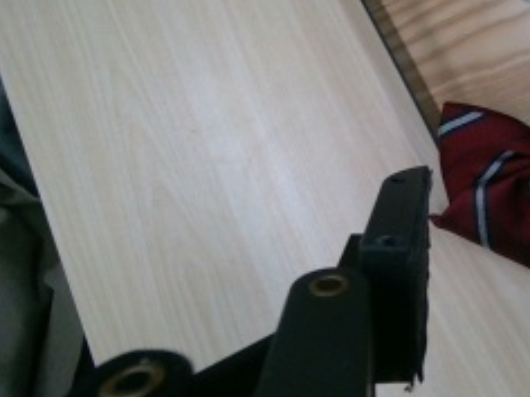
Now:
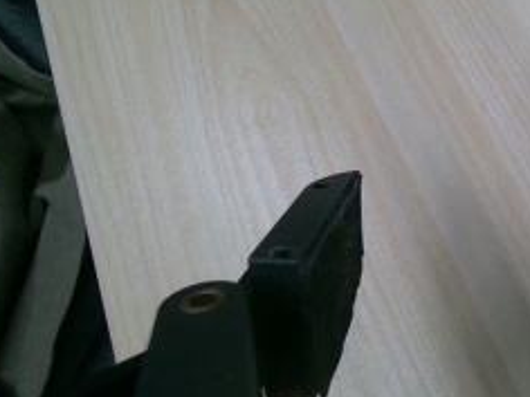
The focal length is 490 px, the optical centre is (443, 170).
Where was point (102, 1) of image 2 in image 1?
[77, 180]
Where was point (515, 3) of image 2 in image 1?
[344, 208]
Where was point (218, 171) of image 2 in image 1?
[162, 311]
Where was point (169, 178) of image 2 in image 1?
[131, 314]
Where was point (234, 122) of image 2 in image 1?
[170, 279]
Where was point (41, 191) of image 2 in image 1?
[46, 280]
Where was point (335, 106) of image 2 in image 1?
[232, 273]
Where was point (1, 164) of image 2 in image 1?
[13, 260]
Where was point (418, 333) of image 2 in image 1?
out of view
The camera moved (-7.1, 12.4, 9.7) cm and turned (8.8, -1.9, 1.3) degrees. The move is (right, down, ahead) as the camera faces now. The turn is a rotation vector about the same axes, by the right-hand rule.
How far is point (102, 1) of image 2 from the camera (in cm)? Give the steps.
Match in image 1: (77, 180)
Lens distortion: small
With the camera's turn undone = (77, 180) rotated by (-8.8, 1.9, -1.3) degrees = (97, 263)
Disparity in y = 263 - 1 = 262 px
Pixels from centre = 263 - 170 = 93 px
Depth = (focal length · move down - pixels from centre · move ahead) / disparity = (490 · 12.4 - 93 · 9.7) / 262 = (6076 - 902.1) / 262 = 5173.9 / 262 = 19.7 cm
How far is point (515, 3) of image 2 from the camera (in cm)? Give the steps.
Match in image 1: (344, 208)
Lens distortion: small
With the camera's turn undone = (344, 208) rotated by (-8.8, 1.9, -1.3) degrees = (360, 287)
Disparity in y = 287 - 3 = 284 px
Pixels from centre = 287 - 170 = 117 px
Depth = (focal length · move down - pixels from centre · move ahead) / disparity = (490 · 12.4 - 117 · 9.7) / 284 = (6076 - 1134.9) / 284 = 4941.1 / 284 = 17.4 cm
